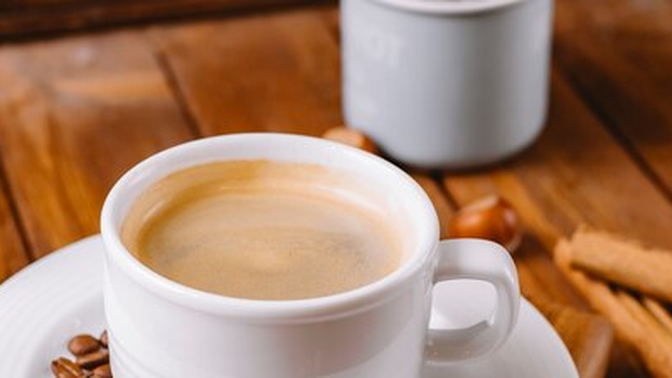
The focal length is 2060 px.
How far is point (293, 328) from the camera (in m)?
0.477
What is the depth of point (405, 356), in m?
0.504
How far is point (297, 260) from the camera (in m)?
0.526
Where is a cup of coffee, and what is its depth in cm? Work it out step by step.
Location: (283, 296)
Edges: (105, 289), (519, 302)
Apparent size = sqrt((519 - 105)^2 + (302 - 289)^2) = 414 px
True size ≈ 10.2 cm
Depth = focal length * true size / apparent size = 2060 * 10.2 / 414 = 50.8 cm
